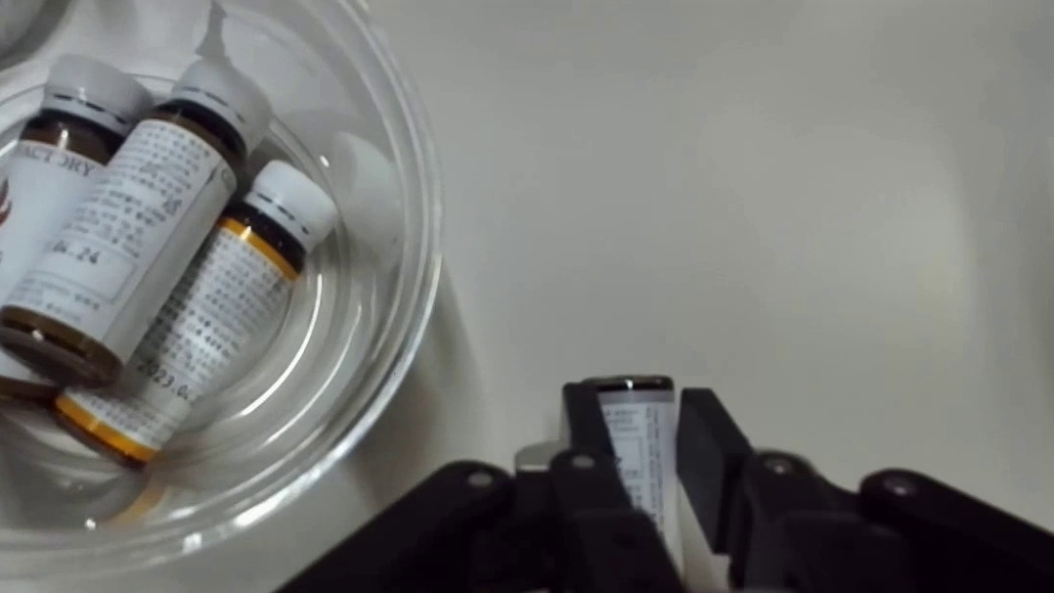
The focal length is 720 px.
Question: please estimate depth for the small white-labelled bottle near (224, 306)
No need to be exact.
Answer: 16 cm.

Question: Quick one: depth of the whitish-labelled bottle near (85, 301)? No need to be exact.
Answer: 14 cm.

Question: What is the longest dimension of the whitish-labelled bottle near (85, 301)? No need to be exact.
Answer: 8 cm.

